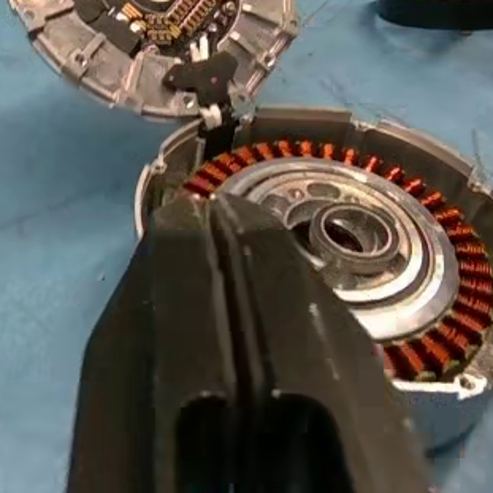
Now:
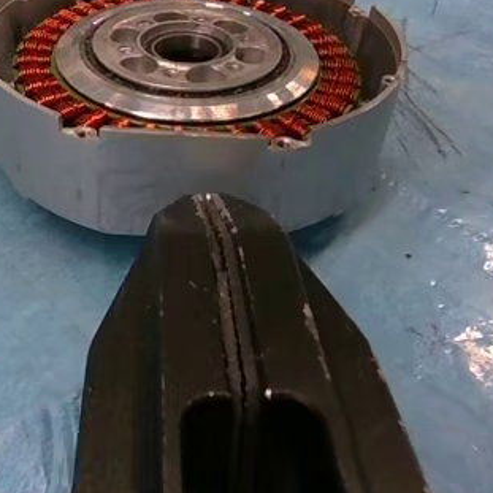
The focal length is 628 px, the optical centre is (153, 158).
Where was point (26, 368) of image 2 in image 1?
out of view
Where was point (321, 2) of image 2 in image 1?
[433, 165]
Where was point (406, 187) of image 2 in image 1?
out of view
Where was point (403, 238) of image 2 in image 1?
out of view
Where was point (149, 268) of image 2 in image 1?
on the gripper
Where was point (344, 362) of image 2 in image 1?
on the gripper
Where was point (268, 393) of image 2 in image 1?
on the gripper
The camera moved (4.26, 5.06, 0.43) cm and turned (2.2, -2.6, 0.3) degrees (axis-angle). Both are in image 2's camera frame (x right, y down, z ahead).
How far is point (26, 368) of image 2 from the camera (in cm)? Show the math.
Match in image 1: out of view, so can't triangulate
Depth ≈ 10.7 cm
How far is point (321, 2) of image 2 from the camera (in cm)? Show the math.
Match in image 1: (433, 165)
Lens distortion: small
Corrected for the turn = (433, 165) rotated by (-2.2, 2.6, -0.3) degrees = (468, 188)
Shift in y = 188 − 2 = 186 px
Pixels from centre = 188 − 158 = 30 px
Depth = (focal length × move down − pixels from centre × move ahead) / shift = (628 × 5.06 − 30 × 0.43) / 186 = (3177.68 − 12.9) / 186 = 3164.78 / 186 = 17.0 cm
